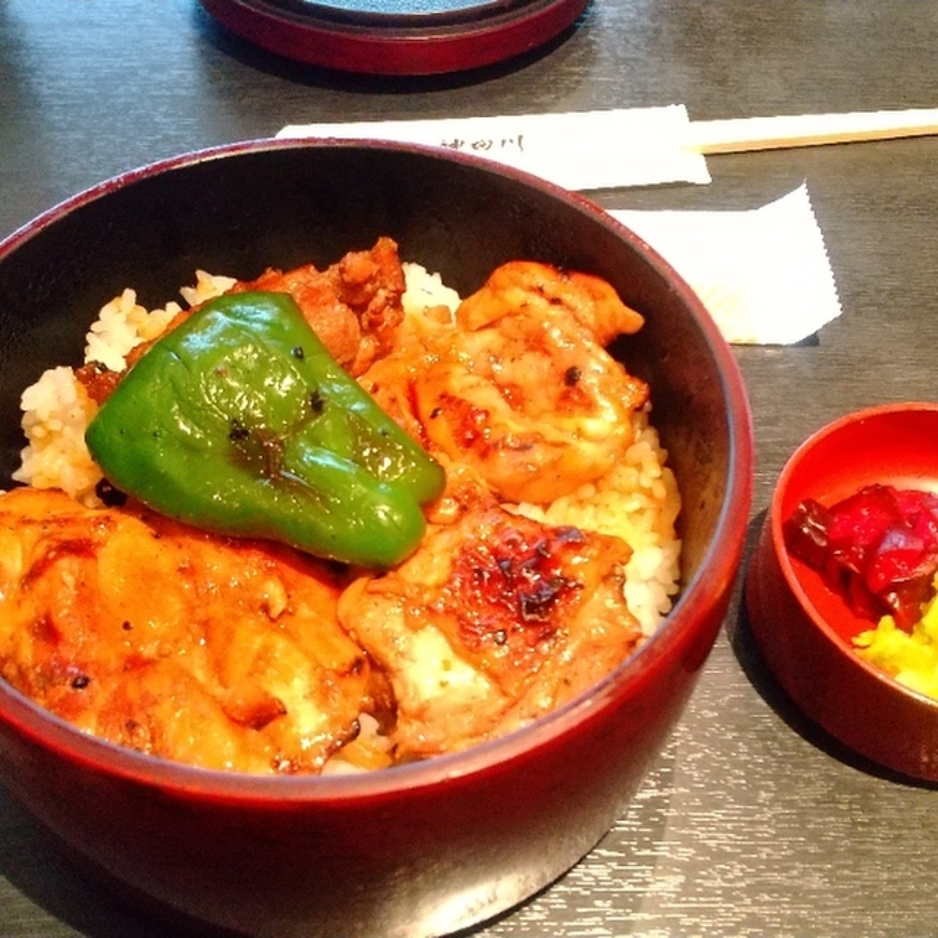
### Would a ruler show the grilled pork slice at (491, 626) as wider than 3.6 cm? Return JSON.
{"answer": true}

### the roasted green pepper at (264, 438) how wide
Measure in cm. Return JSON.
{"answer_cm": 4.2}

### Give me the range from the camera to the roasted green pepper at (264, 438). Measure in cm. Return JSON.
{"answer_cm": 31.0}

